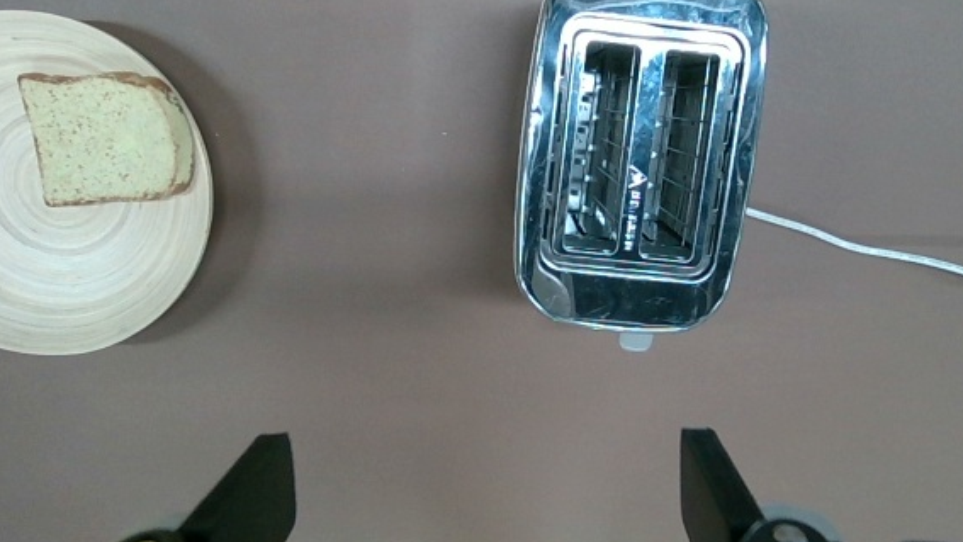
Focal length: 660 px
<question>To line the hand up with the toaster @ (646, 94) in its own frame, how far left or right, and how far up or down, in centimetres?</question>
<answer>Go 9 cm right and 10 cm up.</answer>
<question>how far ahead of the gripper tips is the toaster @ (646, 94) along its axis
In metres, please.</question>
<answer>Roughly 0.28 m.</answer>
